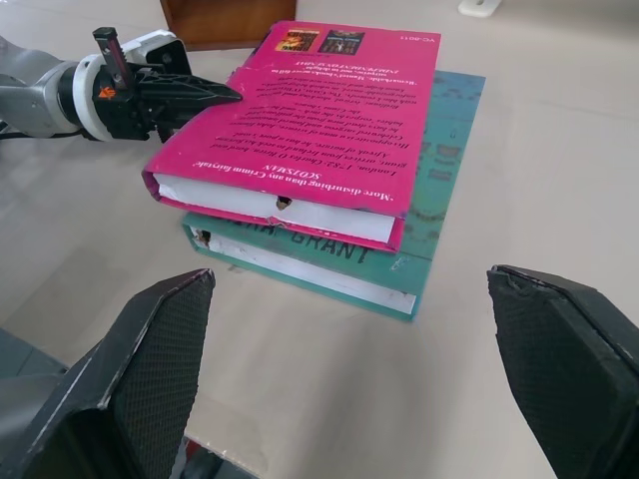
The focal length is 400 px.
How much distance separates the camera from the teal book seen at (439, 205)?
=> 257 mm
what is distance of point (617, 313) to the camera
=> 68 mm
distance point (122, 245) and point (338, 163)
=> 185 mm
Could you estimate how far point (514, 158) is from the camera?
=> 314 mm
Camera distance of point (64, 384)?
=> 60 mm
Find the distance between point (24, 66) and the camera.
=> 304 mm
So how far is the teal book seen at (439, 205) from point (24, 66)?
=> 331 mm
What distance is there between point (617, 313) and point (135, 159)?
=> 376 mm
